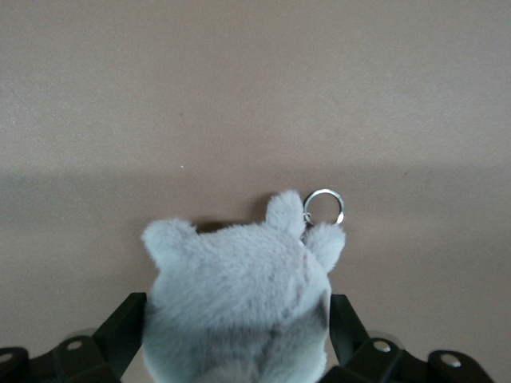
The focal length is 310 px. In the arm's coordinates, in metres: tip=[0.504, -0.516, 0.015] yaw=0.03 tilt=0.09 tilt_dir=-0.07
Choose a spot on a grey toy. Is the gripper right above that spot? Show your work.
Grey toy: pixel (239, 296)
Spot straight below the gripper: (238, 311)
Gap right in the picture ~ 0.001 m
Gap up in the picture ~ 0.023 m
Picture right, in the arm's axes = (cos(yaw), sin(yaw)) = (cos(0.03), sin(0.03)) = (1.000, 0.030)
Picture up, in the arm's axes = (-sin(yaw), cos(yaw)) = (-0.030, 1.000)
Move = gap right * picture right + gap up * picture up = 0.001 * (1.000, 0.030) + 0.023 * (-0.030, 1.000) = (0.000, 0.023) m
New position = tip + move = (0.504, -0.516) + (0.000, 0.023) = (0.504, -0.493) m
Distance to move = sqrt(0.000**2 + 0.023**2) = 0.023 m
Lined up (within 0.02 m)? 0.023 >= 0.02, so no
